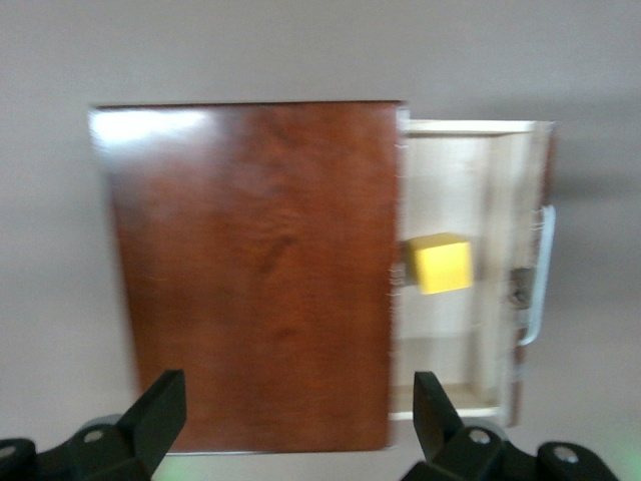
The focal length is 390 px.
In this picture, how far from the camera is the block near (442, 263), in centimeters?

39.9 centimeters

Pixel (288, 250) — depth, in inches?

13.6 inches

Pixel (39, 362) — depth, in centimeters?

60.5 centimeters

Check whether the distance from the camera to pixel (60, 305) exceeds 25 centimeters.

yes

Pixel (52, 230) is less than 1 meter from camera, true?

yes

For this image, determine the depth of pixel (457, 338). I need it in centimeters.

47.3 centimeters

